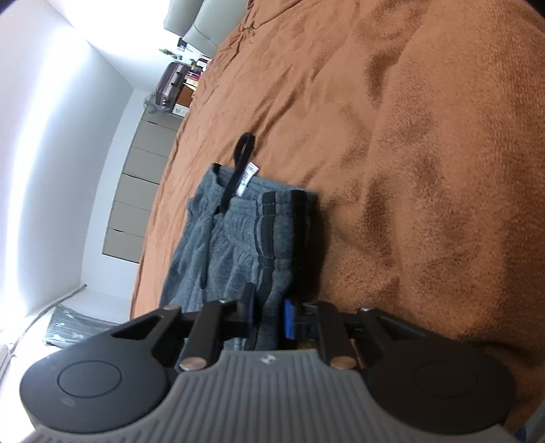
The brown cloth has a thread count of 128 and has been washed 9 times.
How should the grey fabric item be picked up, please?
Pinch a fold gently and lift slowly.

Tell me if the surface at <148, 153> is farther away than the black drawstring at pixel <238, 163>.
yes

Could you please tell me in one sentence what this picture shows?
A black gripper is reaching toward a bunched grey fabric item with black details, lying against a large brown cloth.

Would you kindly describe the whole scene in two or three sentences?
The view is tilted and looks past black gripper fingers toward a grey fabric item with a dark loop and a small white tag. A large, wrinkled reddish-brown cloth fills the right side. Pale surfaces and some indistinct items are visible in the background on the left.

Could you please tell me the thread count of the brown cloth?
128

